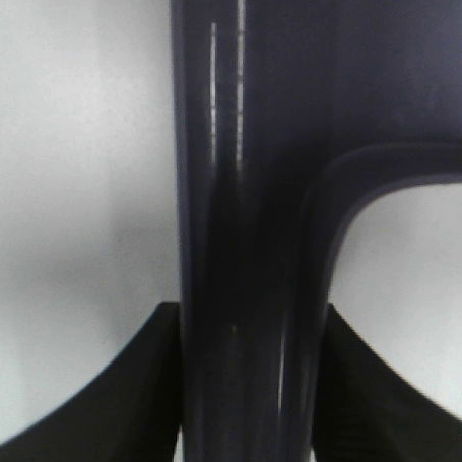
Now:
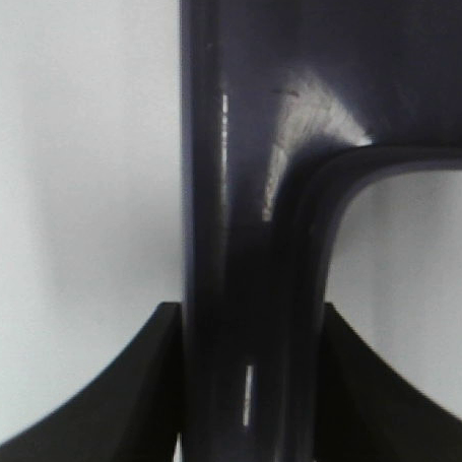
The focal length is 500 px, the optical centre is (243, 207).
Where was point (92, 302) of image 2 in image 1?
[71, 307]
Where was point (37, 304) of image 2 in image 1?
[3, 312]
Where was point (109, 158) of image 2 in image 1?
[96, 150]
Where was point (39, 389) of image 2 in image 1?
[3, 403]
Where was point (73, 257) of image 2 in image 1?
[50, 259]
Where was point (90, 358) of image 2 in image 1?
[66, 368]
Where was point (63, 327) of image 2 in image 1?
[35, 336]
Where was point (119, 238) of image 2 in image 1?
[105, 238]
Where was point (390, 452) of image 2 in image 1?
on the gripper
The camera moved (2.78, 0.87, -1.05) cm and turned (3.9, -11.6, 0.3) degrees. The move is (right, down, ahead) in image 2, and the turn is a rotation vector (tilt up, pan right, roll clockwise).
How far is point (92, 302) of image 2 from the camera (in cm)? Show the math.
Same point in image 1: (71, 307)
Lens distortion: small
With the camera's turn undone = (71, 307) rotated by (-3.9, 11.6, -0.3) degrees = (177, 338)
Parallax in x = 177 − 92 = 85 px
Pixels from centre = 177 − 243 = -66 px
Depth = (focal length × move right − pixels from centre × move ahead) ÷ parallax = (500 × 2.78 − (-66) × (-1.05)) ÷ 85 = (1390 − 69.3) ÷ 85 = 1320.7 ÷ 85 = 15.5 cm
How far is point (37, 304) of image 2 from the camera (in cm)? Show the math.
Same point in image 1: (3, 312)
Lens distortion: small
With the camera's turn undone = (3, 312) rotated by (-3.9, 11.6, -0.3) degrees = (116, 340)
Parallax in x = 116 − 37 = 79 px
Pixels from centre = 116 − 243 = -127 px
Depth = (focal length × move right − pixels from centre × move ahead) ÷ parallax = (500 × 2.78 − (-127) × (-1.05)) ÷ 79 = (1390 − 133.35) ÷ 79 = 1256.65 ÷ 79 = 15.9 cm
